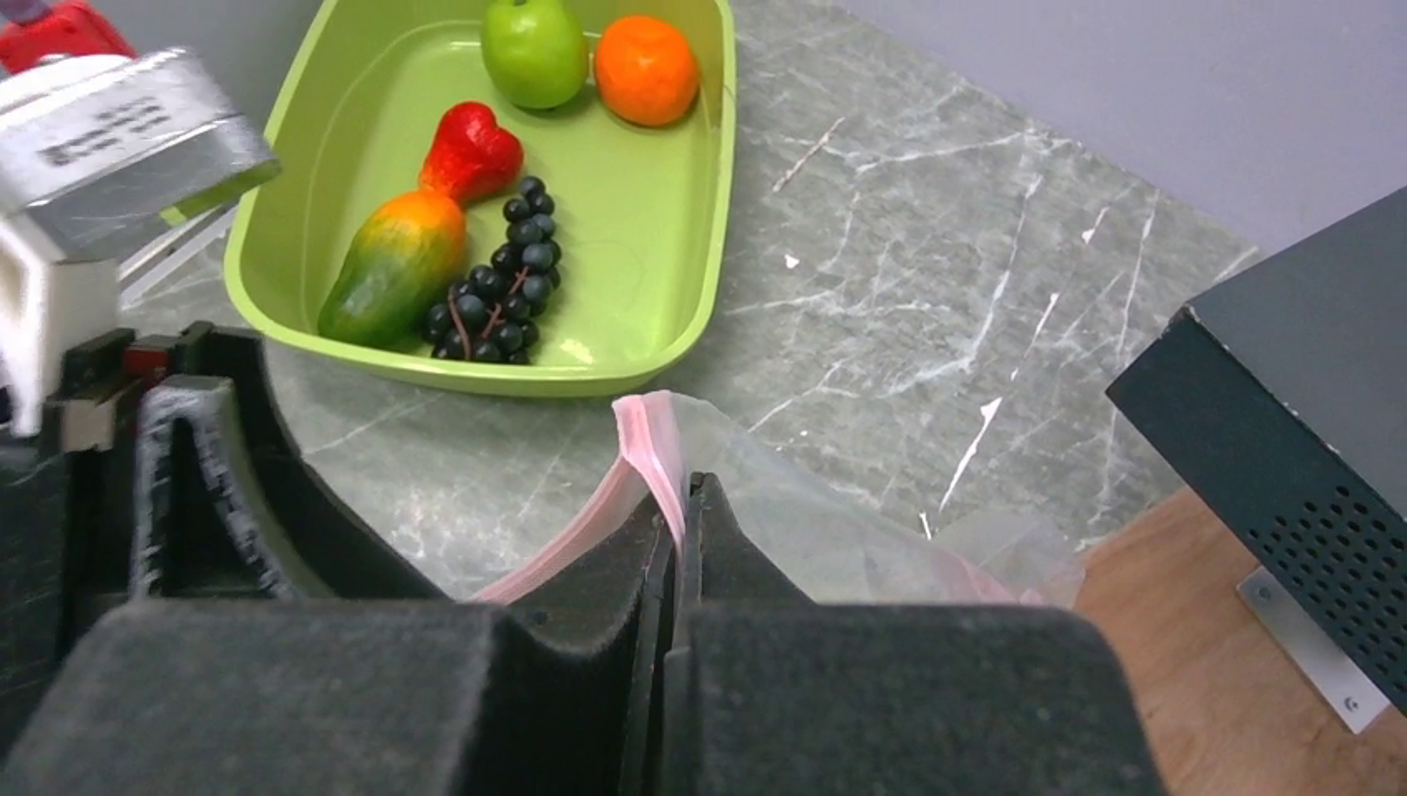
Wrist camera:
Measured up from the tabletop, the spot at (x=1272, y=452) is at 0.279 m.
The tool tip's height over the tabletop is 0.292 m.
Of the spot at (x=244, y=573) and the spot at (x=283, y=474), the spot at (x=244, y=573) is higher.
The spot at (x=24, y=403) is 0.307 m above the tabletop.
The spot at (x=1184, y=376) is 0.273 m above the tabletop.
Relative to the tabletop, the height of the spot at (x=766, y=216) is 0.000 m.
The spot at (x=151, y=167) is 0.325 m above the tabletop.
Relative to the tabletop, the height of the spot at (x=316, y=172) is 0.044 m.
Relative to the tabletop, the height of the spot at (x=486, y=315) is 0.035 m.
